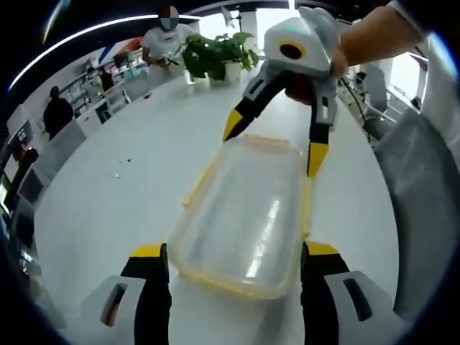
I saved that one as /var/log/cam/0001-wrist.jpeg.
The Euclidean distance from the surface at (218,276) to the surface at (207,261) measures 21 millimetres.
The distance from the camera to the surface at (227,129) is 199 millimetres.
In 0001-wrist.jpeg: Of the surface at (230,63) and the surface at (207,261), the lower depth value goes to the surface at (207,261).
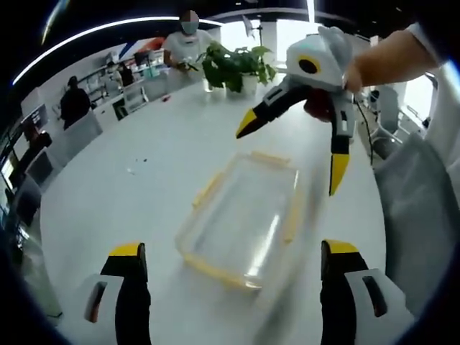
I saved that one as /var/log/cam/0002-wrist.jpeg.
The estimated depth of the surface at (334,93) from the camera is 140 millimetres.
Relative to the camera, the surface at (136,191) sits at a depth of 285 millimetres.
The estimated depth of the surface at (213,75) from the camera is 586 millimetres.
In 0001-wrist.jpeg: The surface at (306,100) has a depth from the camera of 174 millimetres.
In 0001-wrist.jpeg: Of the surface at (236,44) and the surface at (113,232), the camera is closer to the surface at (113,232).
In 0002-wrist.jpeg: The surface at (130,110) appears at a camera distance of 2079 millimetres.
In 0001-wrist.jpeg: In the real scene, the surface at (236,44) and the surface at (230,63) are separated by 108 millimetres, point to point.
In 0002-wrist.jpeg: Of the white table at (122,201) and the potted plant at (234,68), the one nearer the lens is the white table.
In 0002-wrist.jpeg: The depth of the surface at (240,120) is 489 millimetres.
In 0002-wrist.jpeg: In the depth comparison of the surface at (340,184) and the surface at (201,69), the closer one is the surface at (340,184).
